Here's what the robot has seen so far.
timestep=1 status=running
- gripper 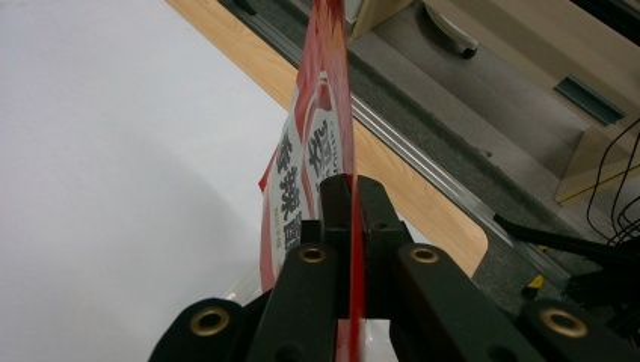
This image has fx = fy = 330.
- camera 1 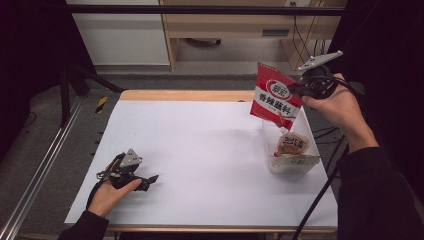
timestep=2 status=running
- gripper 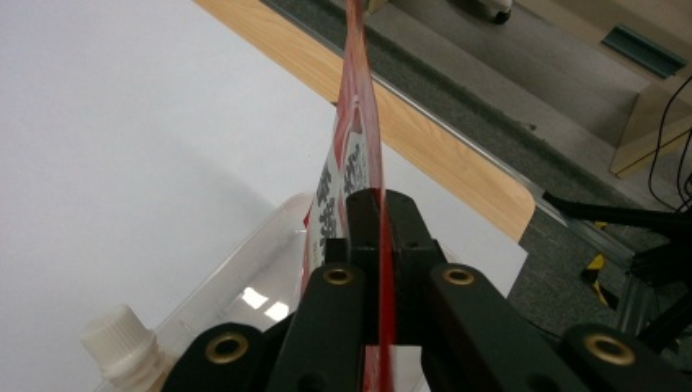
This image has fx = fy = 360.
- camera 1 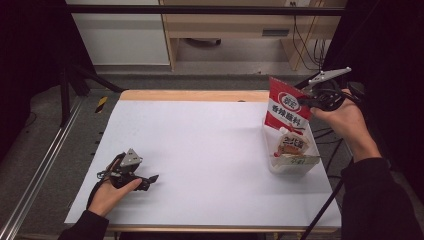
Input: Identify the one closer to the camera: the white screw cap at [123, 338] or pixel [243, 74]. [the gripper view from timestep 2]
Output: the white screw cap at [123, 338]
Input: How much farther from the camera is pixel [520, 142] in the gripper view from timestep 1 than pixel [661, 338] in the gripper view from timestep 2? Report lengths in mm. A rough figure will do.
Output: 541mm
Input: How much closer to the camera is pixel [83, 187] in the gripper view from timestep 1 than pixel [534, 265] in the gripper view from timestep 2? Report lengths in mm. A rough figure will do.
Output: 749mm
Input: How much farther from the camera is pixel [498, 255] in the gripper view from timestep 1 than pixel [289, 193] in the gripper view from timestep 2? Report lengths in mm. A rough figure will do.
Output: 834mm
